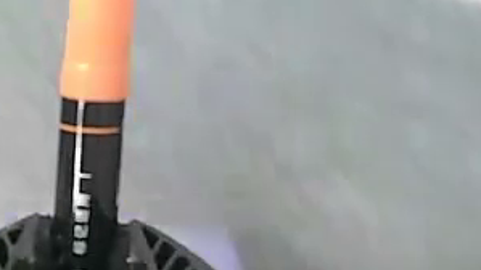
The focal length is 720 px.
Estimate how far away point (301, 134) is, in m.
0.441
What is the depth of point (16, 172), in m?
0.456
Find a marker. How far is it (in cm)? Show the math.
Location: (94, 58)
Opposite edges: (55, 213), (116, 217)
Apparent size = √((116 − 55)² + (217 − 213)²) = 61 px
True size ≈ 1.1 cm
Distance = focal length × true size ÷ apparent size = 720 × 1.1 ÷ 61 = 13.0 cm
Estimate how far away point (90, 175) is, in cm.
13.0
